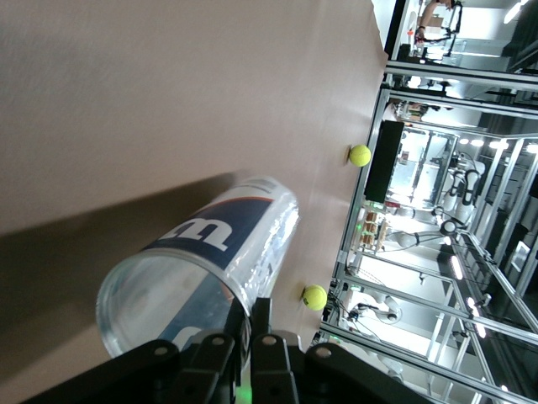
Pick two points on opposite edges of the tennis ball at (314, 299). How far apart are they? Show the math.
Real size ≈ 6.7 cm
Endpoints: (314, 284), (314, 310)
Apparent size = 310 − 284 = 26 px
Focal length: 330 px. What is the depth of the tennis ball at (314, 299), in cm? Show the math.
Distance from the camera = focal length × real size / apparent size = 330 × 6.7 / 26 = 85.0 cm
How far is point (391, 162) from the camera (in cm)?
191.0
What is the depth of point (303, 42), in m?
0.418
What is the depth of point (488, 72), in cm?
118.7
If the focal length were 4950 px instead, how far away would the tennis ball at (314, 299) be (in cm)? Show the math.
Distance from the camera = focal length × real size / apparent size = 4950 × 6.7 / 26 = 1275.6 cm
